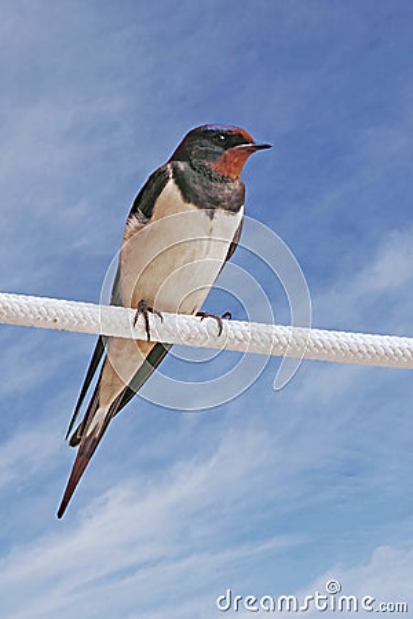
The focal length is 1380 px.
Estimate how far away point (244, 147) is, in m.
0.531
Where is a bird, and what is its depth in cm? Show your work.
Location: (165, 270)
Edge pixels: (58, 515), (229, 127)
Apparent size = √((229 - 58)² + (515 - 127)²) = 424 px
True size ≈ 16.3 cm
Depth = focal length × true size / apparent size = 1380 × 16.3 / 424 = 53.1 cm
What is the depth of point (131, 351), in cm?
53.9
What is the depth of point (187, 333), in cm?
44.9
